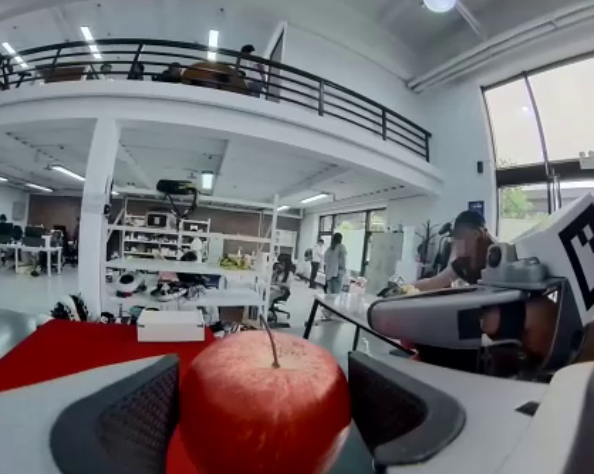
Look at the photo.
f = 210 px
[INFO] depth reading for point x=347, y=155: 9.7 feet.
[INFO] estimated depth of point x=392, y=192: 16.2 feet.
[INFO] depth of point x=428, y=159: 13.6 feet.
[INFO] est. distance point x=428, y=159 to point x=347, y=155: 7.9 feet.
